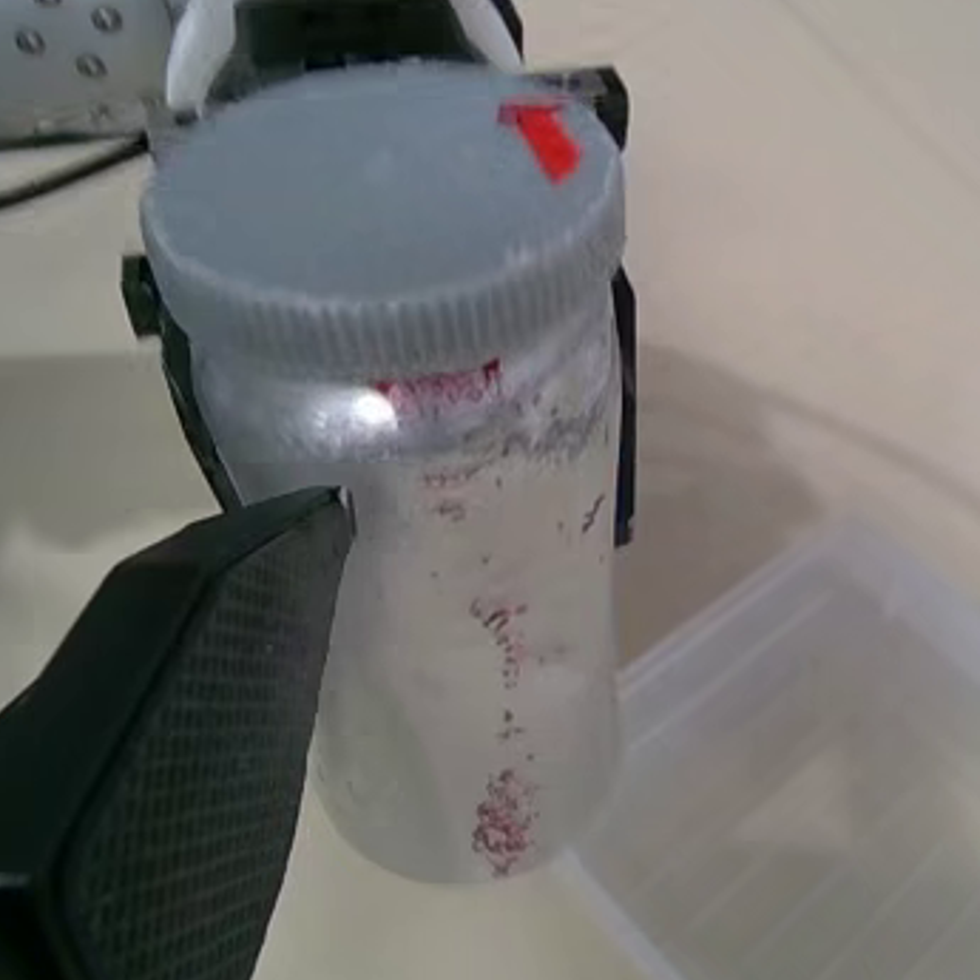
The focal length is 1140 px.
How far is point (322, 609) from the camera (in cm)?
9.5
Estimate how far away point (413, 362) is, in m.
0.103
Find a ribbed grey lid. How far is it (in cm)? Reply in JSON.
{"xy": [365, 225], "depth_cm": 10.7}
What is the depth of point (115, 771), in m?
0.061
